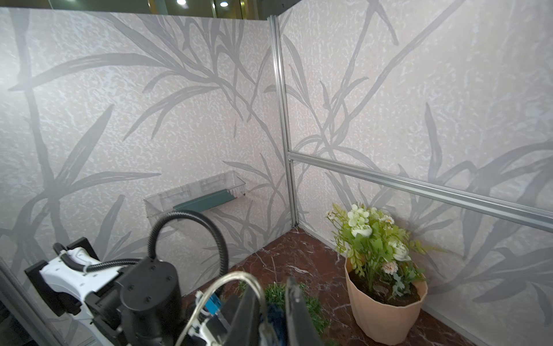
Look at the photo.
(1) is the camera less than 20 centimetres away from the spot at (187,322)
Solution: No
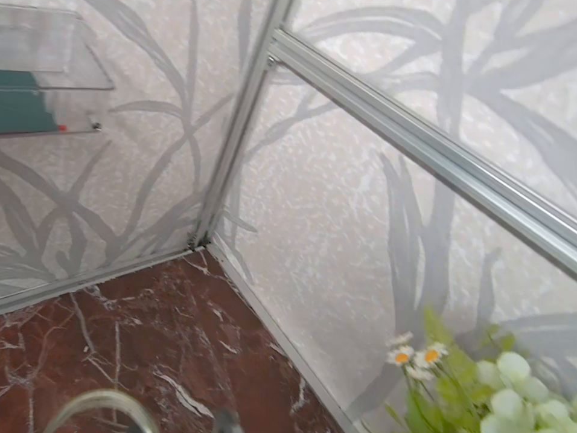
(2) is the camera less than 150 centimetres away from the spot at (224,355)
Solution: Yes
